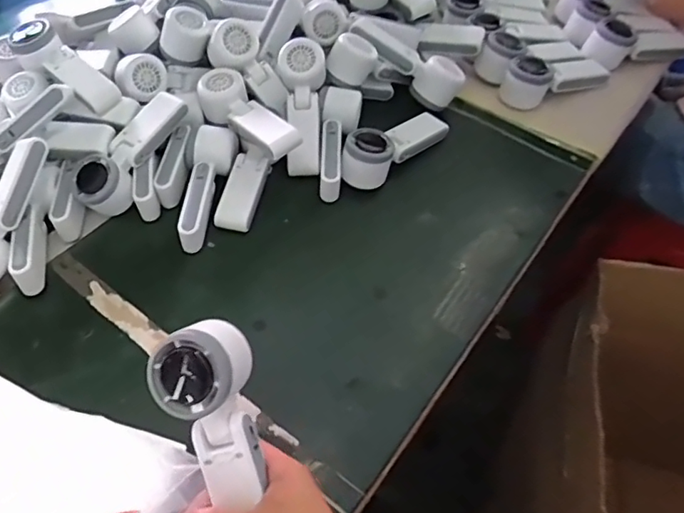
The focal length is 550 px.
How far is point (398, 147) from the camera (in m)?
0.665
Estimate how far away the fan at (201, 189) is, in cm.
64.0
